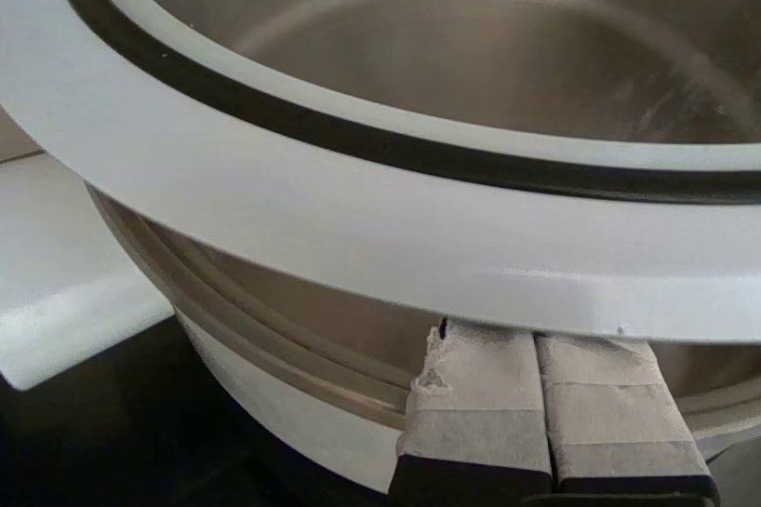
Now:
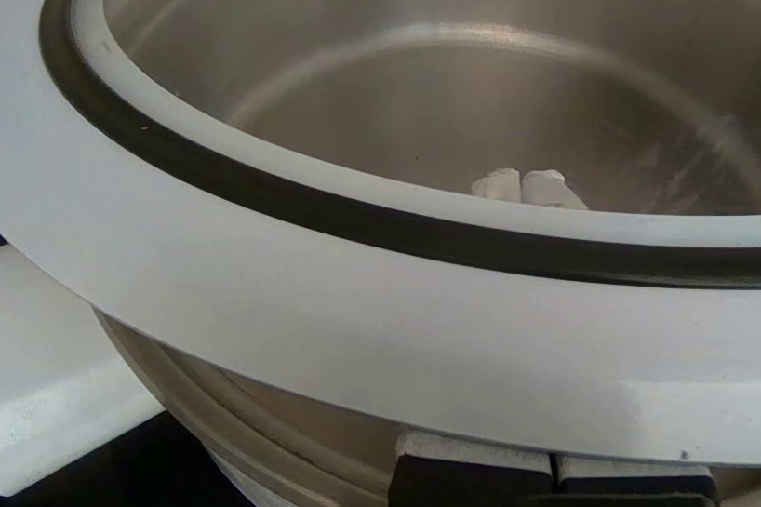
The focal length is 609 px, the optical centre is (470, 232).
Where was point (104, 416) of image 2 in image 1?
[112, 320]
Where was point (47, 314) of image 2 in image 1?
[58, 225]
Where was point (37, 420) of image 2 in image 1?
[50, 319]
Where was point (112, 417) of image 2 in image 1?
[119, 321]
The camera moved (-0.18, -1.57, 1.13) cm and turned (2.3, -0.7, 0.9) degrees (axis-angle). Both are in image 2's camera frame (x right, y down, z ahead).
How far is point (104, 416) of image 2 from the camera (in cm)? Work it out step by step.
Match in image 1: (112, 320)
Lens distortion: small
Corrected for the turn = (112, 320) rotated by (-2.3, 0.7, -0.9) degrees = (121, 350)
Disparity in y = 350 - 416 = -66 px
Pixels from centre = 350 - 232 = 118 px
Depth = (focal length * move down - pixels from centre * move ahead) / disparity = (609 * (-1.57) - 118 * 1.13) / (-66) = (-956.13 - 133.34) / (-66) = -1089.47 / (-66) = 16.5 cm
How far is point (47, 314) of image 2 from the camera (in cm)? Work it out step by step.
Match in image 1: (58, 225)
Lens distortion: small
Corrected for the turn = (58, 225) rotated by (-2.3, 0.7, -0.9) degrees = (69, 256)
Disparity in y = 256 - 314 = -58 px
Pixels from centre = 256 - 232 = 24 px
Depth = (focal length * move down - pixels from centre * move ahead) / disparity = (609 * (-1.57) - 24 * 1.13) / (-58) = (-956.13 - 27.12) / (-58) = -983.25 / (-58) = 17.0 cm
